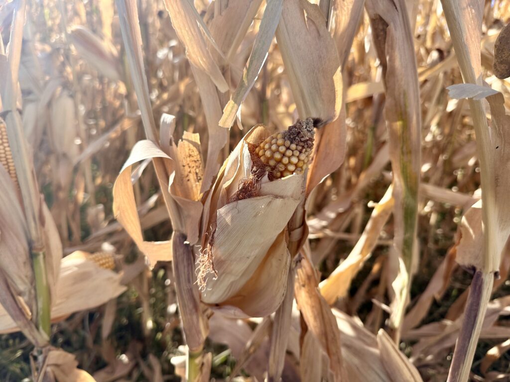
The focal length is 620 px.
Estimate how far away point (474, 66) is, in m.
0.592
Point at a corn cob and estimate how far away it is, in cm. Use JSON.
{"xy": [288, 149], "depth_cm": 53.8}
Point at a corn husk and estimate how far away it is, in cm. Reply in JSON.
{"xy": [248, 236], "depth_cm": 57.2}
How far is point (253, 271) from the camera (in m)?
0.631
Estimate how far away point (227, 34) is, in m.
0.637
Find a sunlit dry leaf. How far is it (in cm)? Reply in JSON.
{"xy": [130, 204], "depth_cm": 67.4}
